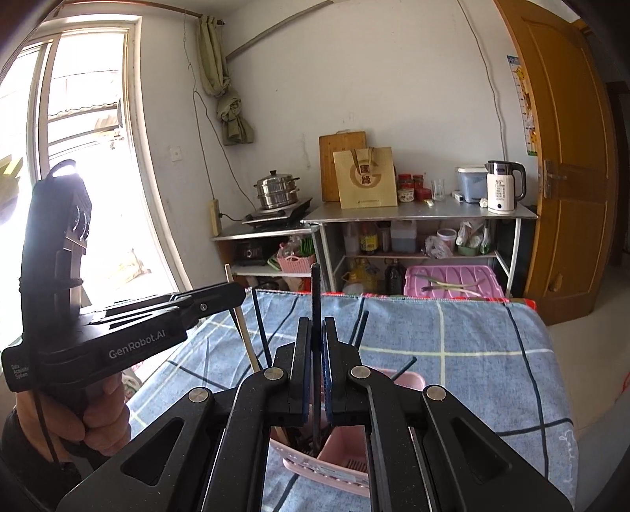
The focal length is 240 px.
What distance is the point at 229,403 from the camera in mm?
69

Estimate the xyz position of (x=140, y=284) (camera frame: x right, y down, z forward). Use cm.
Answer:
(-254.2, 29.7, 290.2)

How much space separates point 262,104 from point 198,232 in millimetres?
1001

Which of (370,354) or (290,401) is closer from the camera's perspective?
(290,401)

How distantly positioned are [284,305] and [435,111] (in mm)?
1365

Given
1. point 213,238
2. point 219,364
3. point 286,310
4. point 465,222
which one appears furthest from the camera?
point 213,238

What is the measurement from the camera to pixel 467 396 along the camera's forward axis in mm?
258

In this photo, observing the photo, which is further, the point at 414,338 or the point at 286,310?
the point at 286,310

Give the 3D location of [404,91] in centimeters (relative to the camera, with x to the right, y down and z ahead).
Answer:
(53.9, -103.0, 109.3)

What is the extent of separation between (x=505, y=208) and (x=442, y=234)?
51.6 centimetres

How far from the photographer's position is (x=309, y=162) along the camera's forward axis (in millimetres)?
1525

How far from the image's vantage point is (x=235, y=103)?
137.7 cm

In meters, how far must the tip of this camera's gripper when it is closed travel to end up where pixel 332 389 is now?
0.055

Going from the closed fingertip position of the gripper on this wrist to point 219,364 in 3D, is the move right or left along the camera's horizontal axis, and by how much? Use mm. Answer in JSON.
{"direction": "left", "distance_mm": 185}

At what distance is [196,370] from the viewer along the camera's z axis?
41.3 cm

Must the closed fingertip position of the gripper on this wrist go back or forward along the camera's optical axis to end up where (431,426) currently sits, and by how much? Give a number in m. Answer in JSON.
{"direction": "back", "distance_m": 0.076}

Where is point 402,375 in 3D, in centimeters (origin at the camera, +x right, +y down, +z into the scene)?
(8.0, 10.1, 19.3)

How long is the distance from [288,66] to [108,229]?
11.272 ft

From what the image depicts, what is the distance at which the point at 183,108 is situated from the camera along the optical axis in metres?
1.113

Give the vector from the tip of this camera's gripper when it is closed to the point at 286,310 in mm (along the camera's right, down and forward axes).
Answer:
(-64, 71, 427)

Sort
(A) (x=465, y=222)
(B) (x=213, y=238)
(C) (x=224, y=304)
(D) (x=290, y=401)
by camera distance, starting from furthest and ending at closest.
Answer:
(B) (x=213, y=238)
(A) (x=465, y=222)
(C) (x=224, y=304)
(D) (x=290, y=401)

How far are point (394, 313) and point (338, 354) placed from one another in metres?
0.403

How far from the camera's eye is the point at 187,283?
1.341 m

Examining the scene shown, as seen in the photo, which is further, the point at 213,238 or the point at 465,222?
the point at 213,238

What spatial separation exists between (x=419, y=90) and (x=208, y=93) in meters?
1.364

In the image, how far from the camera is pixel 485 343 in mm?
333

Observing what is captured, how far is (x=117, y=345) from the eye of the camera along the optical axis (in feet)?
0.236
